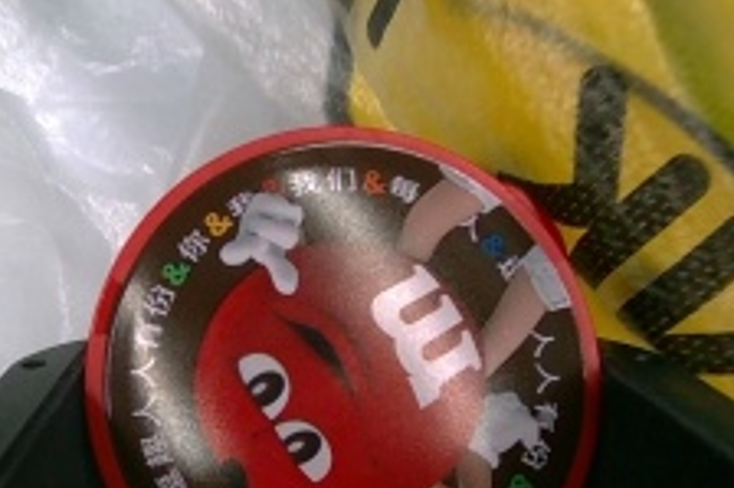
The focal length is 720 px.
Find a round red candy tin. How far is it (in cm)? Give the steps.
Position in the image: (345, 355)
Edges: (86, 384), (598, 384)
Size in pixels = 598 − 86 = 512 px
Real size ≈ 5.9 cm
Depth = focal length × real size ÷ size in pixels = 720 × 5.9 ÷ 512 = 8.3 cm
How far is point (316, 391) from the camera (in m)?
0.082
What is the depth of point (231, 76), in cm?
17.4
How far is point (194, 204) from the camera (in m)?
0.081
